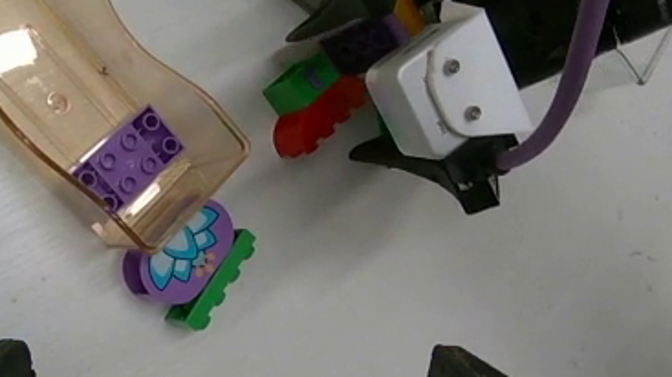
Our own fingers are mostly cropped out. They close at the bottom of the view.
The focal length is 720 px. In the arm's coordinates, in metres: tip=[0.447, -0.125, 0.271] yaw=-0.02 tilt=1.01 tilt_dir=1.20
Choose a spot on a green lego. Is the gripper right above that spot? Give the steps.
Green lego: pixel (195, 317)
Where the gripper would land: (7, 326)
Offset right in the image ≈ 0.093 m
Offset up in the image ≈ 0.005 m
Image right, in the arm's axes = (cos(yaw), sin(yaw)) = (cos(-0.02), sin(-0.02)) = (1.000, -0.020)
Image up, in the arm's axes = (-sin(yaw), cos(yaw)) = (0.020, 1.000)
Move = offset right * image right + offset up * image up = 0.093 * (1.000, -0.020) + 0.005 * (0.020, 1.000) = (0.093, 0.003) m
Goal = tip + move = (0.447, -0.125) + (0.093, 0.003) = (0.540, -0.122) m
Distance to move = sqrt(0.093^2 + 0.003^2) = 0.093 m
Lined up (within 0.02 m)? 0.093 >= 0.02, so no
